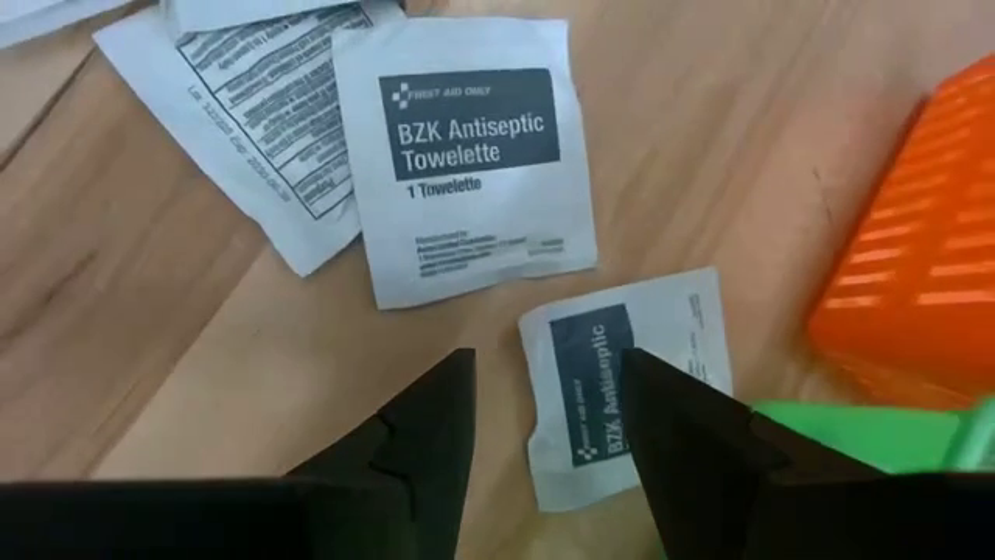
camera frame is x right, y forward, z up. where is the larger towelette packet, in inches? [-0.3, 4.3, 1.0]
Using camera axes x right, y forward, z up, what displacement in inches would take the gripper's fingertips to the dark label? [0.3, 0.4, -0.1]
